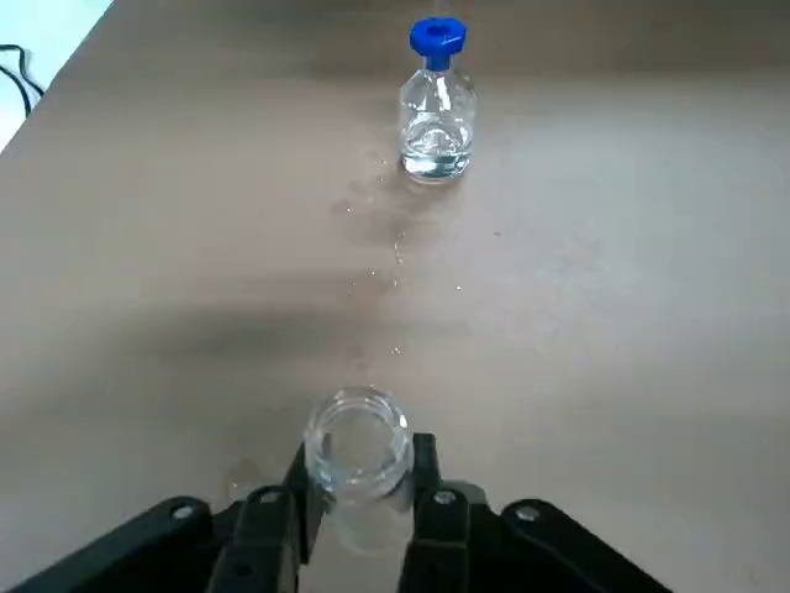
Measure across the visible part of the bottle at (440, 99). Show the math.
Actual size ≈ 5.5 cm
Endpoints: (399, 99), (474, 99)
Apparent size = 474 - 399 = 75 px
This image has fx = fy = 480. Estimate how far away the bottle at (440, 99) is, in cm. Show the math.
Distance from the camera = focal length · actual size / apparent size = 480 · 5.5 / 75 = 35.2 cm
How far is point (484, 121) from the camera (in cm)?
42.5
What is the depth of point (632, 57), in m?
0.469
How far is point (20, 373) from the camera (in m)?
0.309
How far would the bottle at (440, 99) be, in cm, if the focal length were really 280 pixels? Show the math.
Distance from the camera = focal length · actual size / apparent size = 280 · 5.5 / 75 = 20.5 cm
